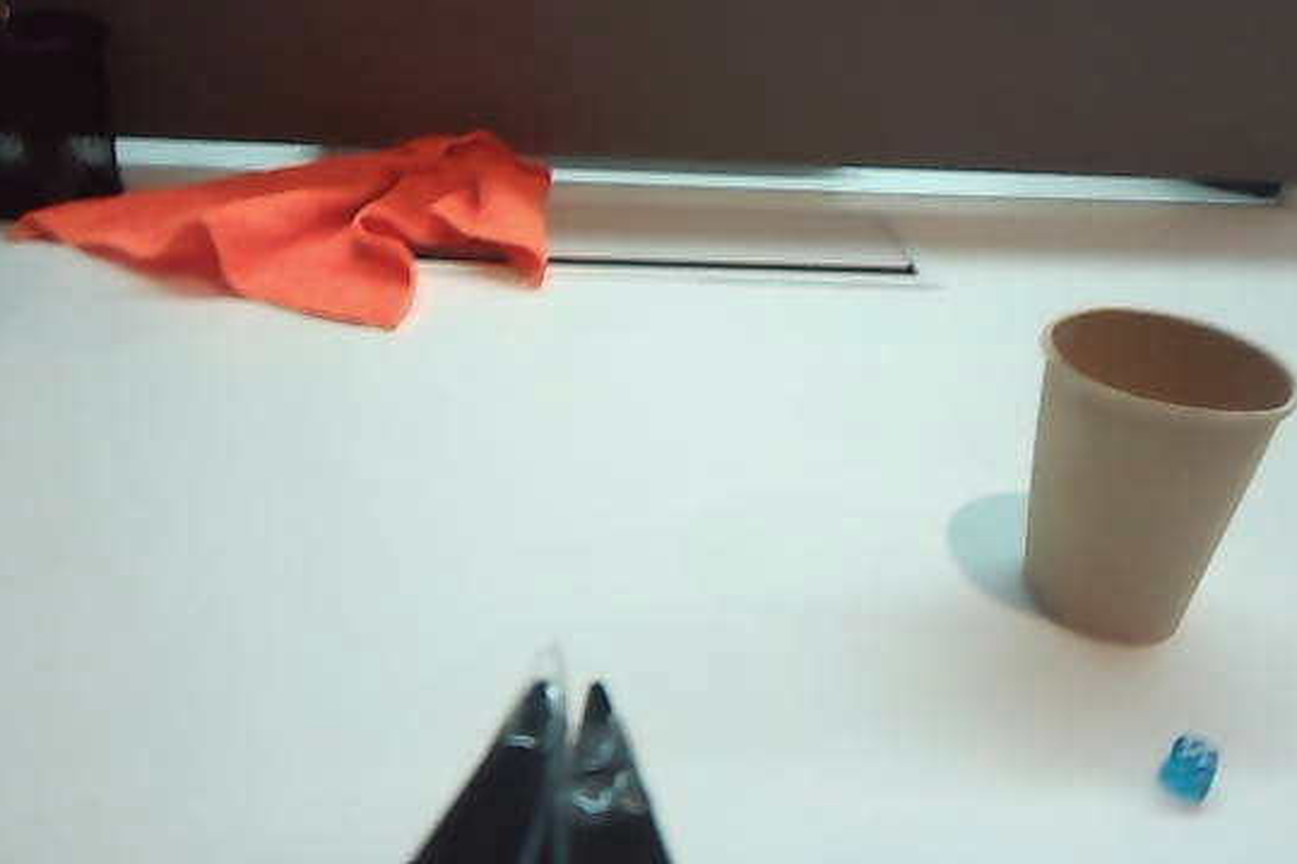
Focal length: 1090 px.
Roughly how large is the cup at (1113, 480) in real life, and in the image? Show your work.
Real size ≈ 10.9 cm
Edges: (1048, 612), (1192, 324)
Size in the image = √((1192 - 1048)² + (612 - 324)²) = 322 px
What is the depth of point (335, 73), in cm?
67.7
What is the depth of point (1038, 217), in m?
0.731
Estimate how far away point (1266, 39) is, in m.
0.708
